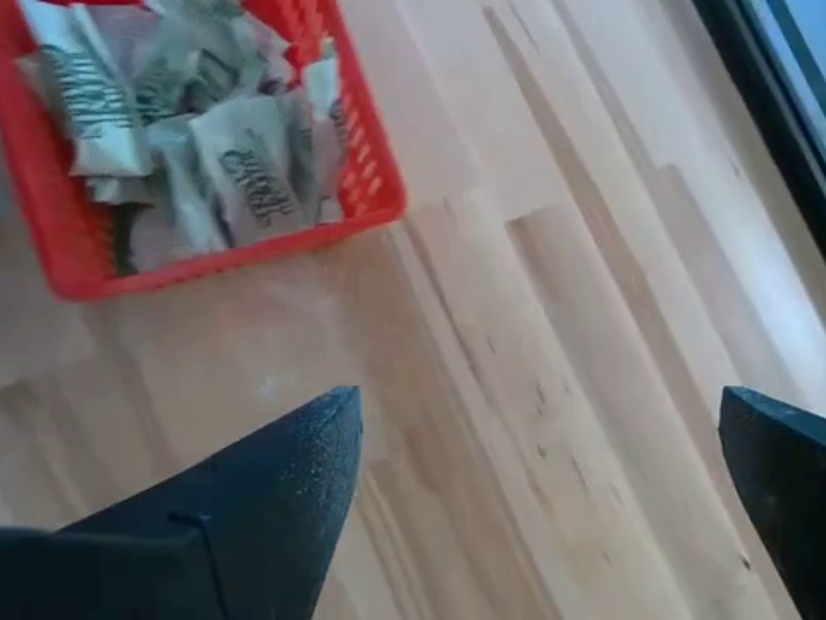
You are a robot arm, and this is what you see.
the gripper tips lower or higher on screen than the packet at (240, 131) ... lower
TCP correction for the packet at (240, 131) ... 10.6cm left, then 4.6cm up
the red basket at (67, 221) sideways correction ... 14.9cm left
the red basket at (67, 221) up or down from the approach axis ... up
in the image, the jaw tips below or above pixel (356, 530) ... above
